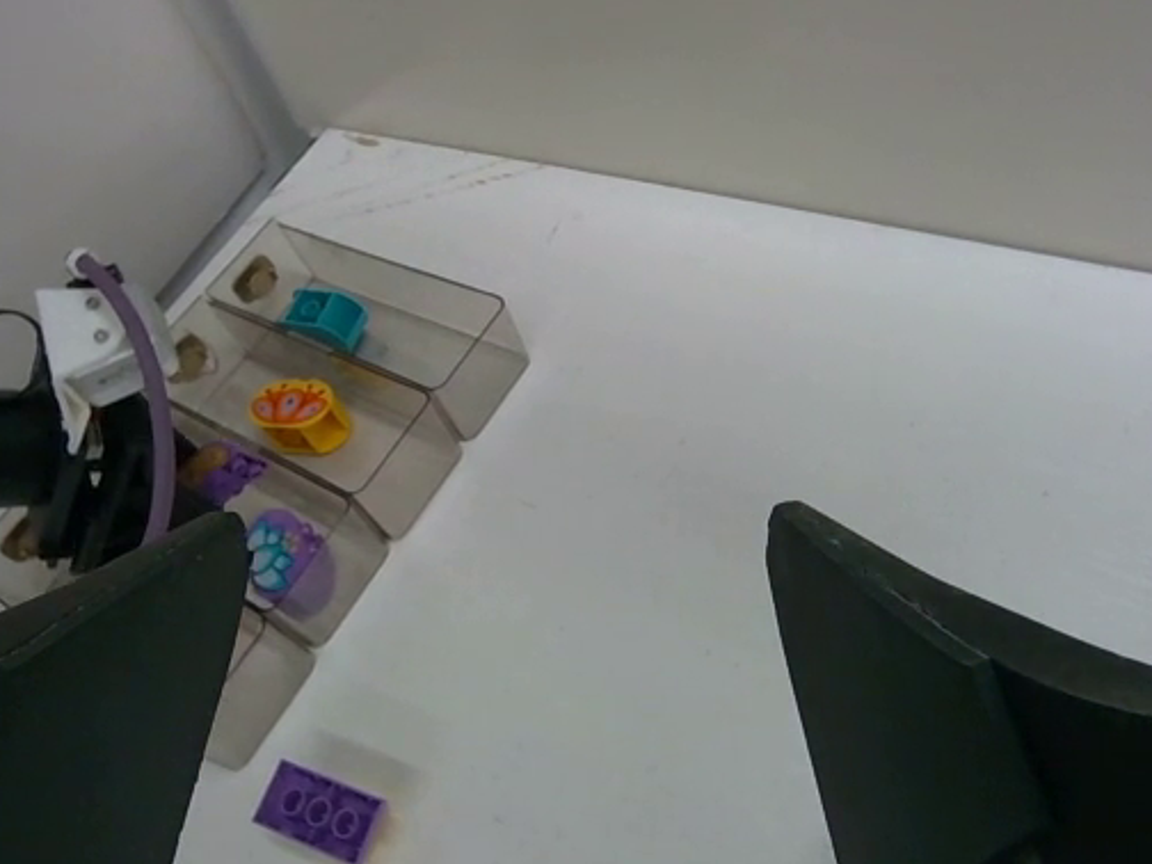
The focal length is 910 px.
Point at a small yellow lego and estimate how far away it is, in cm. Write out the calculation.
Pixel: (300, 414)
Opposite edges: (252, 417), (348, 417)
Span in pixels = 348 - 252 = 96 px
Actual span ≈ 6.4 cm
Depth = focal length × actual span / span in pixels = 910 × 6.4 / 96 = 60.7 cm
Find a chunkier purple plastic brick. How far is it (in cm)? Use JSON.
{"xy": [312, 808], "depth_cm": 43.5}
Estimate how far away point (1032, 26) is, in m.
0.446
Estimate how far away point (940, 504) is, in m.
0.474
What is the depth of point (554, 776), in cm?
45.2
